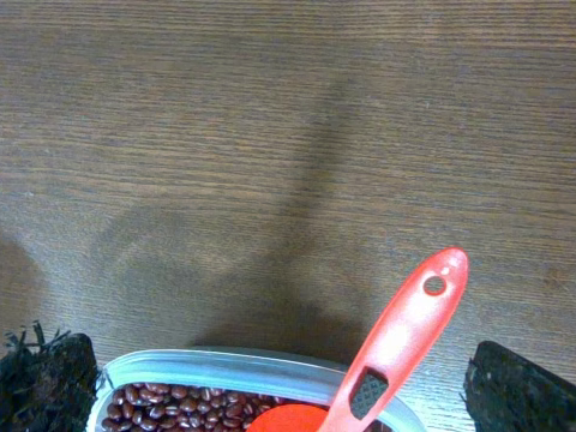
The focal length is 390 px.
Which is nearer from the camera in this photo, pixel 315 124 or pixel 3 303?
pixel 315 124

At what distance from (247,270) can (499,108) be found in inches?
6.64

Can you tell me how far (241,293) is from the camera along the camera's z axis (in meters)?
0.231

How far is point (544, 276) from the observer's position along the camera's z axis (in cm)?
21.5

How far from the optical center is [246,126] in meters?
0.228

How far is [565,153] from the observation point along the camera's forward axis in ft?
0.695

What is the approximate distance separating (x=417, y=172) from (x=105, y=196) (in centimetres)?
18.6

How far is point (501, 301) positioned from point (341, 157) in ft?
0.395

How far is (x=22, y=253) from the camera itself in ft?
0.800

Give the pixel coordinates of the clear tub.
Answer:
[207,358]

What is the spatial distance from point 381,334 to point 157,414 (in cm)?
11.4

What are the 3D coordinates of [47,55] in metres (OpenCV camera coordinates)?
(-0.149, -0.100, 0.239)

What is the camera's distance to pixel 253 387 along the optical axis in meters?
0.157

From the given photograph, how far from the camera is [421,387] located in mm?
222

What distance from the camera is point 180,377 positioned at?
0.160 metres

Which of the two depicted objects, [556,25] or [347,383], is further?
[556,25]

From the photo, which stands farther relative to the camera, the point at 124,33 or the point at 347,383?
the point at 124,33

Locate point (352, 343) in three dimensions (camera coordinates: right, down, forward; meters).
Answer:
(0.037, 0.074, 0.225)
